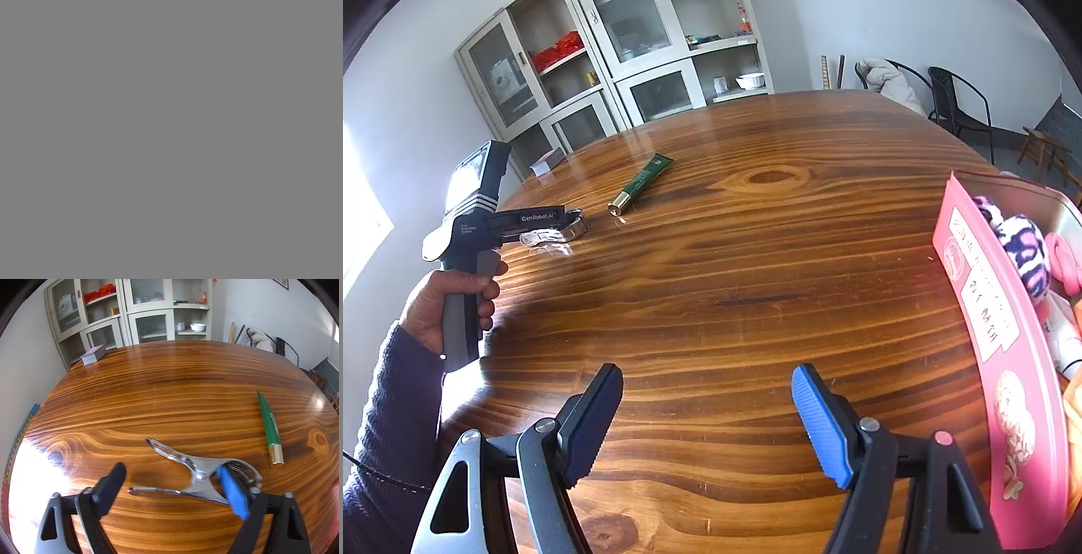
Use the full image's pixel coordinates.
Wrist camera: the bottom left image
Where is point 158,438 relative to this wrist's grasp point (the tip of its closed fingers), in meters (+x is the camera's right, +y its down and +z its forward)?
(-0.015, -0.022, 0.014)

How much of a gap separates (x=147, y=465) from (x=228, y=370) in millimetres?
242

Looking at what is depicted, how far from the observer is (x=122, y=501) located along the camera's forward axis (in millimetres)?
102

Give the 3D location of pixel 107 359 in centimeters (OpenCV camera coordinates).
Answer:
(-19.5, -20.9, 32.5)

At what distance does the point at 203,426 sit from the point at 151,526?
0.394 feet

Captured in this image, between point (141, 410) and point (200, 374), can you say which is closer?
point (141, 410)

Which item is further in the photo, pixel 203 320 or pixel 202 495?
pixel 203 320

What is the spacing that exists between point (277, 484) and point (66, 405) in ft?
1.19

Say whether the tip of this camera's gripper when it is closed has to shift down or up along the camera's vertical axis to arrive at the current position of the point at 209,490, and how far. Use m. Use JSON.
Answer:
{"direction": "down", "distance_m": 0.022}

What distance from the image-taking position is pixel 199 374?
225mm

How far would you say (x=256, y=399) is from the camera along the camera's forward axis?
18.1 cm

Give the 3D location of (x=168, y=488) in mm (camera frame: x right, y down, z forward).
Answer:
(-3, 56, 110)

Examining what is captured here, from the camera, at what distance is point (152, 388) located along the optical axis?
0.20 metres

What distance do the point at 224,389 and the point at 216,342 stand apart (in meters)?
0.30

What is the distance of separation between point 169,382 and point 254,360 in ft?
0.91

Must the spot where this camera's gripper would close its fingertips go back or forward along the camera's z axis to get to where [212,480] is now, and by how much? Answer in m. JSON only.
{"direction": "back", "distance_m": 0.019}

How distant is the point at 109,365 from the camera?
0.943ft

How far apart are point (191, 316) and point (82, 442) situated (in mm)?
1675

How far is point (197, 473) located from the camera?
0.368 ft

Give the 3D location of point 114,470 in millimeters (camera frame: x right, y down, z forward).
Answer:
(-46, 34, 93)

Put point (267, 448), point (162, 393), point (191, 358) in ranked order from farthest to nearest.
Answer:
point (191, 358), point (162, 393), point (267, 448)

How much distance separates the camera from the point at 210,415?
0.16m

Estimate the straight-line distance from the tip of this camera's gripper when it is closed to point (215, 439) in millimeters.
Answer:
55

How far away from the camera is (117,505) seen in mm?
100

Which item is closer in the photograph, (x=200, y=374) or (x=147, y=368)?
(x=200, y=374)

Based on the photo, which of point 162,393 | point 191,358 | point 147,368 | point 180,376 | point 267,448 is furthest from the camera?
point 191,358

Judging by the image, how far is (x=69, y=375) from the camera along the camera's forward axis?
30.3cm
